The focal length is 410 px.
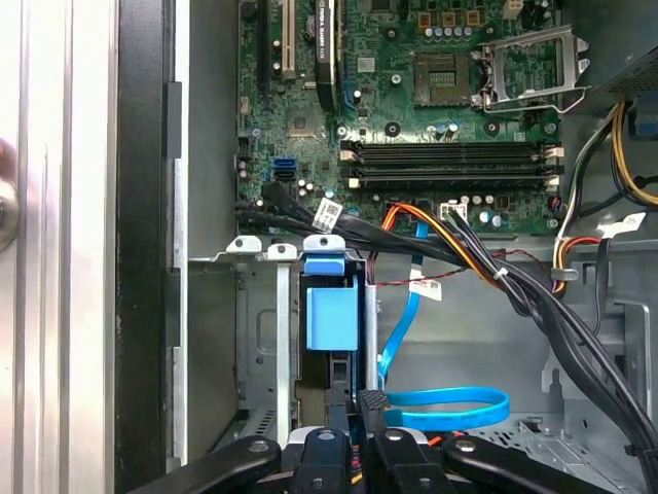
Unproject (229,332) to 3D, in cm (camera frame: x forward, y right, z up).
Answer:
(30.9, -7.3, -6.1)

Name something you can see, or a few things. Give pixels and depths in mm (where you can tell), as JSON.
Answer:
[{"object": "blue flat cable", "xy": [452, 419]}, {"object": "disk", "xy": [331, 320], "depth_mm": 170}]

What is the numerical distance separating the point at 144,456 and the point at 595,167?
0.347m

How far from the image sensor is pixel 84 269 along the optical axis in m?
0.344

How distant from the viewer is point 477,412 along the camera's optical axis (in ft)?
0.578

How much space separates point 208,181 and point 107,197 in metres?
0.157

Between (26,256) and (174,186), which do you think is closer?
(174,186)

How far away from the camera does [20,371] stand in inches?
13.55

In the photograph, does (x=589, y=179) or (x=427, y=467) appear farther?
(x=589, y=179)

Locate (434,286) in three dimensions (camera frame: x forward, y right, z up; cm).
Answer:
(26.7, 7.0, -2.3)

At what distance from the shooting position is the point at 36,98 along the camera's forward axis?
0.350m

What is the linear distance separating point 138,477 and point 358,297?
0.366ft

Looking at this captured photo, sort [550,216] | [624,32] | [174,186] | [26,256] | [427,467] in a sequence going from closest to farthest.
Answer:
1. [427,467]
2. [174,186]
3. [624,32]
4. [550,216]
5. [26,256]

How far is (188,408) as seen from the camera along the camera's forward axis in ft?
0.545

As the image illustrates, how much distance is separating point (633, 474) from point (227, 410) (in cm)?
25.2

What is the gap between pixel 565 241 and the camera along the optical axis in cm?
28.3

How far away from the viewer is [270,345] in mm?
326

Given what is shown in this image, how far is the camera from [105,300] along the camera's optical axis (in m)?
0.342
